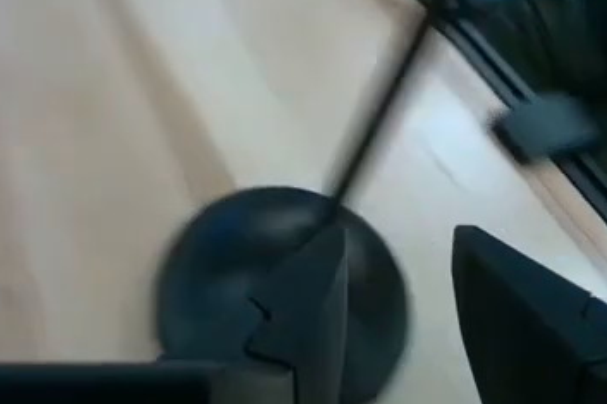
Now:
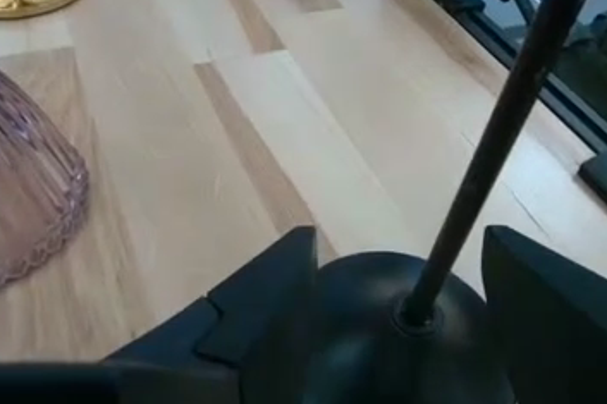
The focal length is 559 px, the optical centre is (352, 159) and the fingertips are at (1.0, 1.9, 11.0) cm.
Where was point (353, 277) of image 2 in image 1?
[251, 212]
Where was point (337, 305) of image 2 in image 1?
[232, 239]
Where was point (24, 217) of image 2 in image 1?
out of view
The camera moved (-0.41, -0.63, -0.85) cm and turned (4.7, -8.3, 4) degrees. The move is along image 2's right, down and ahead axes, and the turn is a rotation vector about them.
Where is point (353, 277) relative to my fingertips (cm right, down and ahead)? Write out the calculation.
Same point in image 1: (251, 212)
Lens distortion: small
With the camera's turn undone = (251, 212) rotated by (-4.7, 8.3, -4) degrees = (338, 262)
Shift in x = 338 - 353 = -15 px
Pixels from centre = 338 - 352 = -14 px
Depth = (focal length * move right - pixels from centre * move ahead) / shift = (559 * (-0.41) - (-14) * (-0.85)) / (-15) = (-229.19 - 11.9) / (-15) = -241.09 / (-15) = 16.1 cm
Right of the camera = (x - centre x) * depth / focal length = (353 - 352) * 16.1 / 559 = 0.0 cm
Down from the camera = (y - centre y) * depth / focal length = (277 - 159) * 16.1 / 559 = 3.4 cm
Offset = (right, down, depth) - fingertips = (0.0, 3.4, 16.1) - (1.0, 1.9, 11.0) = (-1.0, 1.5, 5.1) cm
Between the fingers? no
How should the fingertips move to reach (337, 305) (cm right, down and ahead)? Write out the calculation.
Same point in image 1: (232, 239)
Lens distortion: small
With the camera's turn undone = (232, 239) rotated by (-4.7, 8.3, -4) degrees = (321, 290)
Shift in x = 321 - 337 = -16 px
Pixels from centre = 321 - 352 = -31 px
Depth = (focal length * move right - pixels from centre * move ahead) / shift = (559 * (-0.41) - (-31) * (-0.85)) / (-16) = (-229.19 - 26.35) / (-16) = -255.54 / (-16) = 16.0 cm
Right of the camera = (x - centre x) * depth / focal length = (337 - 352) * 16.0 / 559 = -0.4 cm
Down from the camera = (y - centre y) * depth / focal length = (305 - 159) * 16.0 / 559 = 4.2 cm
Offset = (right, down, depth) - fingertips = (-0.4, 4.2, 16.0) - (1.0, 1.9, 11.0) = (-1.4, 2.3, 5.0) cm
Between the fingers? no
